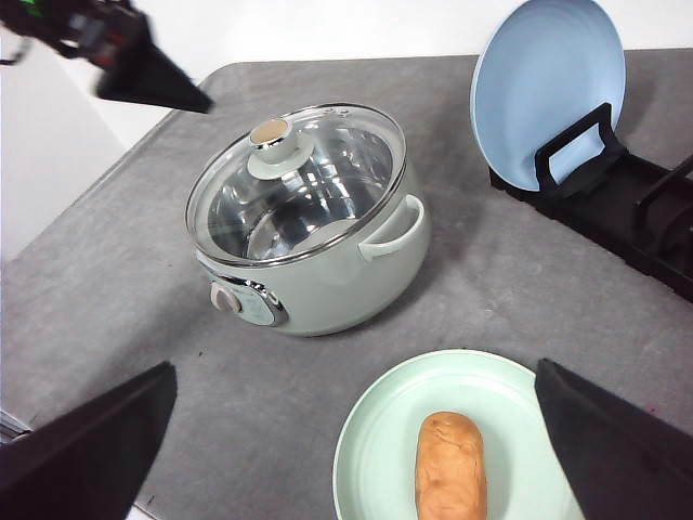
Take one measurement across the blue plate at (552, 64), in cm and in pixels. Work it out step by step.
Physical span ≈ 18.9 cm
Edges: (477, 140), (614, 27)
Span in pixels = √((614 - 477)² + (140 - 27)²) = 178 px
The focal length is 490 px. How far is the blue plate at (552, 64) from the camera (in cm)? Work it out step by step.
Distance from the camera = focal length · physical span / span in pixels = 490 · 18.9 / 178 = 52.0 cm
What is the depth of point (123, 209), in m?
0.829
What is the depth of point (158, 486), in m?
0.474
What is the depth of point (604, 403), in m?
0.090
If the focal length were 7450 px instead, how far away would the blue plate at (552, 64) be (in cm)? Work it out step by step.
Distance from the camera = focal length · physical span / span in pixels = 7450 · 18.9 / 178 = 791.0 cm
